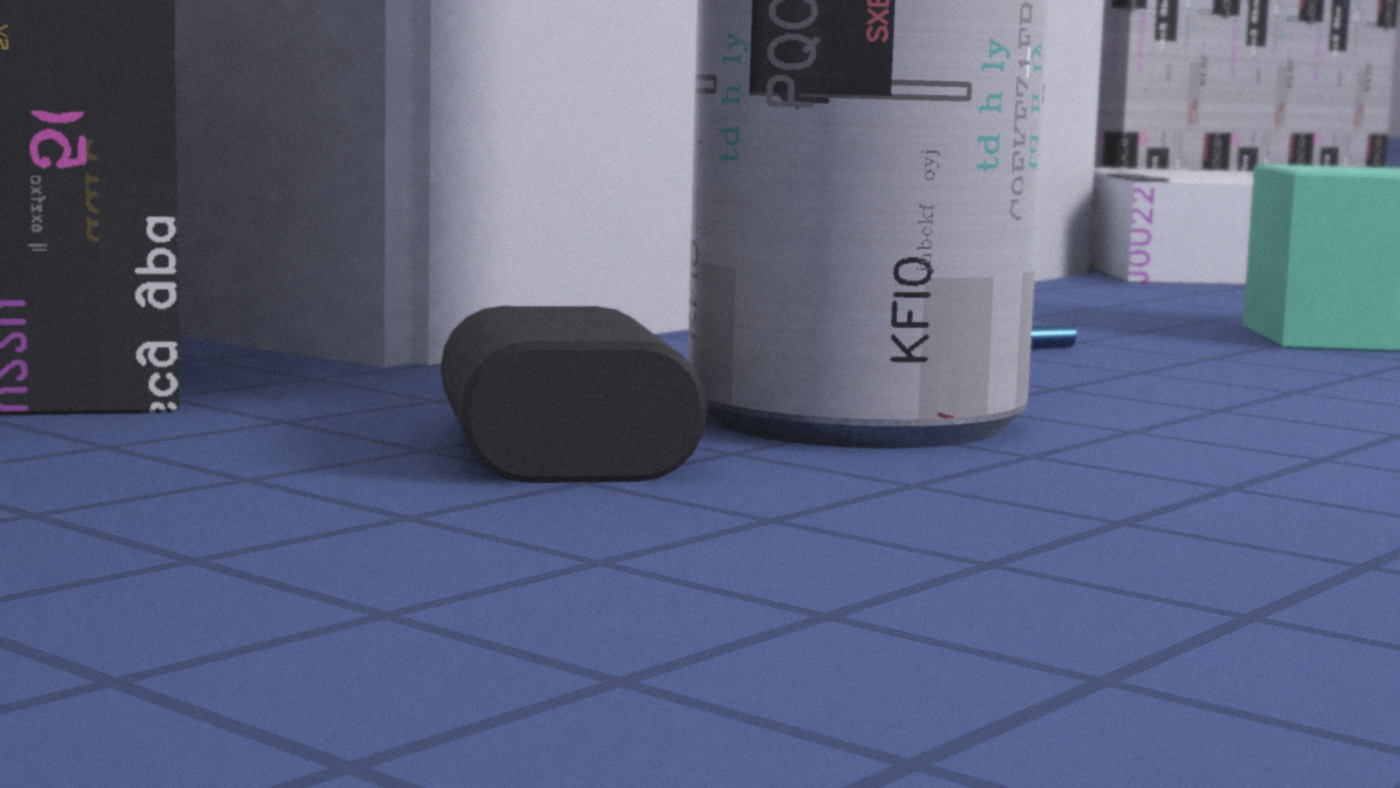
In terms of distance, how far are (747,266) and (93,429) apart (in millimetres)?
97

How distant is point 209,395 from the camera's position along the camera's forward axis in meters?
0.321

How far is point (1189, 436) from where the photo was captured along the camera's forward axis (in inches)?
12.13

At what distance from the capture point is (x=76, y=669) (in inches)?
6.83

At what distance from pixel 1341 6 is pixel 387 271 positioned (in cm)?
46.7

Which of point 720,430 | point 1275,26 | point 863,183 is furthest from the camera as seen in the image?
point 1275,26

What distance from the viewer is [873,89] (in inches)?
10.96

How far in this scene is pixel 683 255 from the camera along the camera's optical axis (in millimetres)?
420

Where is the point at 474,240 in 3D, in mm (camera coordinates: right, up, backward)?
(-42, 28, -367)

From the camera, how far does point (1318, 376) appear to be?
0.379 metres

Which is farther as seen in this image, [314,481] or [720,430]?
[720,430]

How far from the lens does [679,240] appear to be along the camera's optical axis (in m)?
0.418

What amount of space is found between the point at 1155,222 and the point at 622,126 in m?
0.207

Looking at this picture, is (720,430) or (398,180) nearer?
(720,430)

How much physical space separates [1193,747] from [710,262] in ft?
0.487

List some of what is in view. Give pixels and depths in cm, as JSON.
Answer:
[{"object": "charger", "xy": [571, 395], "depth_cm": 25.7}]

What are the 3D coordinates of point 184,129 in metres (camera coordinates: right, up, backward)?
(-0.099, 0.051, -0.382)

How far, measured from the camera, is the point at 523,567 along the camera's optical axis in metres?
0.214
